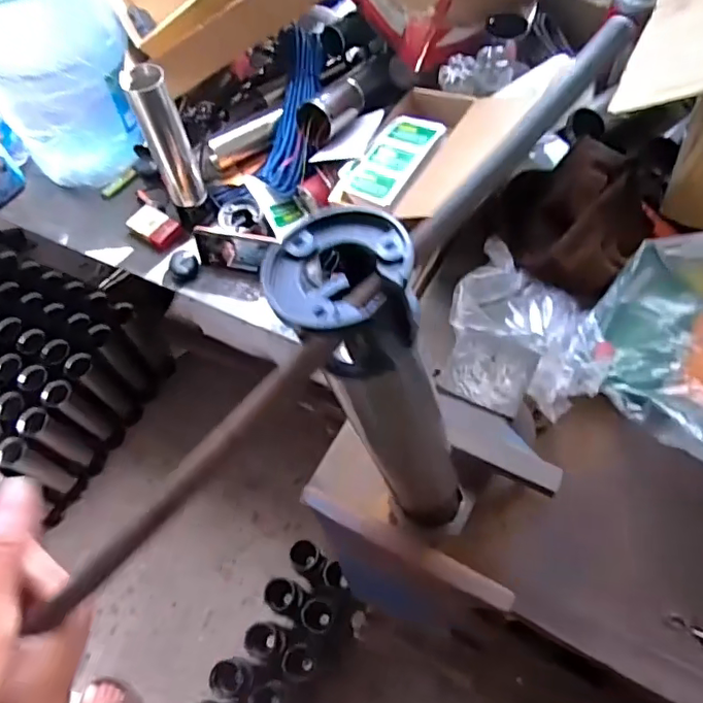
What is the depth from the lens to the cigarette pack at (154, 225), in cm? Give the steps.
Edge pixels: (133, 213), (176, 241)
Actual span across the line of sight ≈ 9.6 cm
Apparent span = √((176 − 133)² + (241 − 213)²) = 51 px
Focal length ≈ 580 px
Depth = focal length × actual span ÷ apparent span = 580 × 9.6 ÷ 51 = 109.2 cm
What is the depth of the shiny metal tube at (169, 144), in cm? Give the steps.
Edge pixels: (136, 64), (192, 208)
Actual span across the line of sight ≈ 25.7 cm
Apparent span = √((192 − 136)² + (208 − 64)²) = 155 px
Depth = focal length × actual span ÷ apparent span = 580 × 25.7 ÷ 155 = 96.2 cm
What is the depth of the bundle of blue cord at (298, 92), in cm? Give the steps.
Edge pixels: (316, 33), (275, 194)
Actual span across the line of sight ≈ 30.6 cm
Apparent span = √((316 − 275)² + (194 − 33)²) = 166 px
Depth = focal length × actual span ÷ apparent span = 580 × 30.6 ÷ 166 = 106.9 cm
